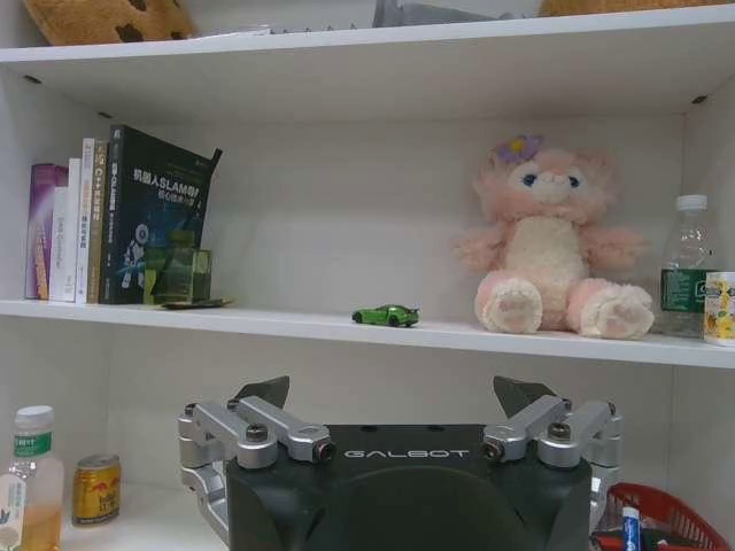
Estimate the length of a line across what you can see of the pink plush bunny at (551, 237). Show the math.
Physical size ≈ 21.1 cm
Edges: (469, 237), (639, 237)
Apparent size = 639 − 469 = 170 px
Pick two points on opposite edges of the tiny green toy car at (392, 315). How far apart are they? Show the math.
Physical size ≈ 7.6 cm
Edges: (355, 312), (418, 318)
Apparent size = √((418 − 355)² + (318 − 312)²) = 63 px
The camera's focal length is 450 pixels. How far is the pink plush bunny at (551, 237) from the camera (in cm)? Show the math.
Distance = focal length × physical size / apparent size = 450 × 21.1 / 170 = 55.9 cm
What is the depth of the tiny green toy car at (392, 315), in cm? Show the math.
Distance = focal length × physical size / apparent size = 450 × 7.6 / 63 = 54.3 cm
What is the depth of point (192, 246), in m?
0.71
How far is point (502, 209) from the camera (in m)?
0.61
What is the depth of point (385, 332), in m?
0.50
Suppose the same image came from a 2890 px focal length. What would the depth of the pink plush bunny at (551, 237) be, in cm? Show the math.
Distance = focal length × physical size / apparent size = 2890 × 21.1 / 170 = 358.7 cm
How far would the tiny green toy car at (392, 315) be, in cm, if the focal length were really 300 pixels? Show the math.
Distance = focal length × physical size / apparent size = 300 × 7.6 / 63 = 36.2 cm
